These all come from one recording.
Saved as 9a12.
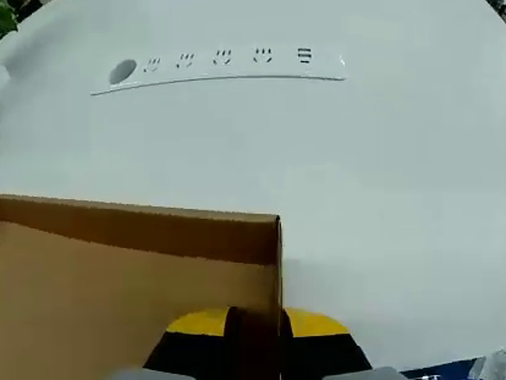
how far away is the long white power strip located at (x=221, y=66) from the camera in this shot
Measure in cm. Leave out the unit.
22.1
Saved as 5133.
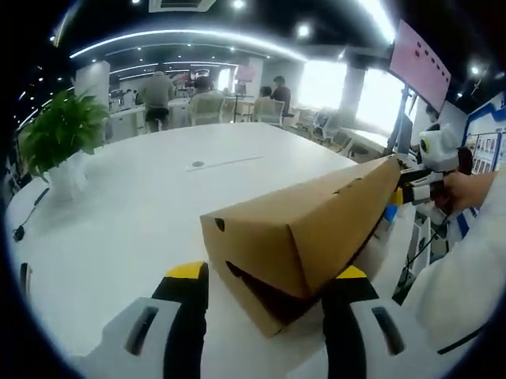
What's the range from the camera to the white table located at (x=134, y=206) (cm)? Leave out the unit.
29.5
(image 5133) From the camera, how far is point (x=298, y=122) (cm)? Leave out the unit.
393.2
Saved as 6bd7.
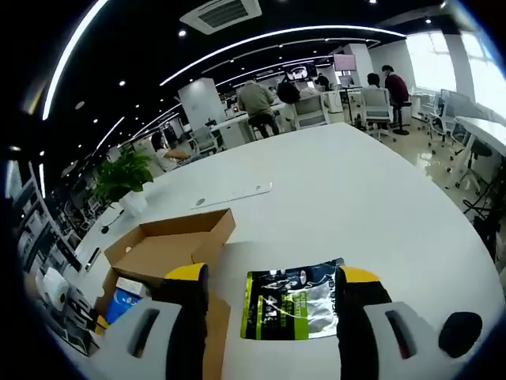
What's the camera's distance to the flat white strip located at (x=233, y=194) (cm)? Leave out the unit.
50.5
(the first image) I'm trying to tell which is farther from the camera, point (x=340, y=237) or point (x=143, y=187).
point (x=143, y=187)
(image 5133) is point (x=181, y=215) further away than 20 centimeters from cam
Yes
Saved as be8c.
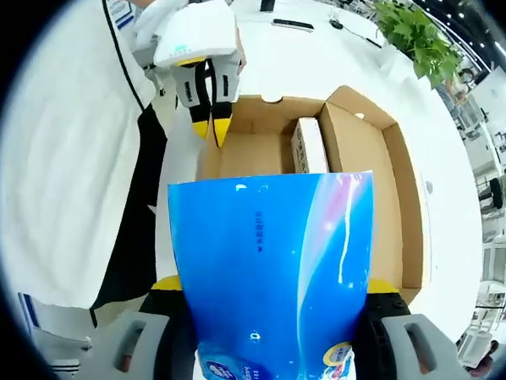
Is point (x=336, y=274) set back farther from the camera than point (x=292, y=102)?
No
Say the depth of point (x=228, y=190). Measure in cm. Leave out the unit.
7.1
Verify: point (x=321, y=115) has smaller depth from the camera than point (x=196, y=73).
No
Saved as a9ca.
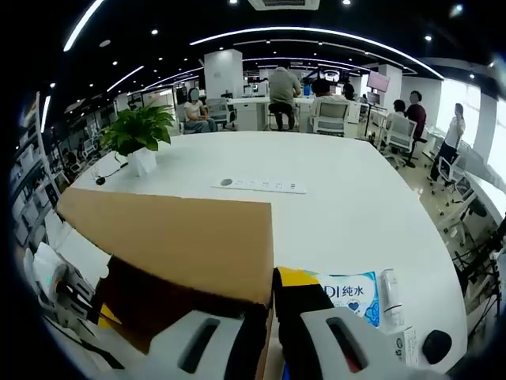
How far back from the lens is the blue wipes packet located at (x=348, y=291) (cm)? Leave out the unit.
17.4
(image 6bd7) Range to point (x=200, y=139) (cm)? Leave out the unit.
317.2
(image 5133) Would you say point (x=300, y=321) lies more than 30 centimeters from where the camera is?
No
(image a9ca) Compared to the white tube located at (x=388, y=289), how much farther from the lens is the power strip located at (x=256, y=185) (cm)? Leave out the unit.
30.9
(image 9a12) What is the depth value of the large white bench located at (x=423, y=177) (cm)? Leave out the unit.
16.3
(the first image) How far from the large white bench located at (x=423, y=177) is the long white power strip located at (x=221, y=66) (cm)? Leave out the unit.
19.8
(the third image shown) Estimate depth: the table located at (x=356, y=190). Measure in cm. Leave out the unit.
35.1
